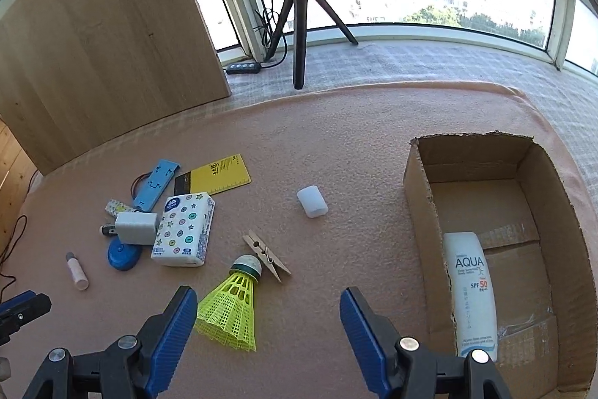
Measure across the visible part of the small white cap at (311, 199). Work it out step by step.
Physical size: about 3.2 cm
Edges: (305, 187), (320, 216)
Size in pixels = sqrt((320 - 305)^2 + (216 - 187)^2) = 33 px
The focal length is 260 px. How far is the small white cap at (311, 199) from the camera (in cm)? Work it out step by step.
Distance = focal length * physical size / size in pixels = 260 * 3.2 / 33 = 25.2 cm
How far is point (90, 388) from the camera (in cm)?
5.8
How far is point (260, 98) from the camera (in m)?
0.366
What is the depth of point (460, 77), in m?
0.303
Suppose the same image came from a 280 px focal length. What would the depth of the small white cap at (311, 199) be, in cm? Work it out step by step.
Distance = focal length * physical size / size in pixels = 280 * 3.2 / 33 = 27.2 cm
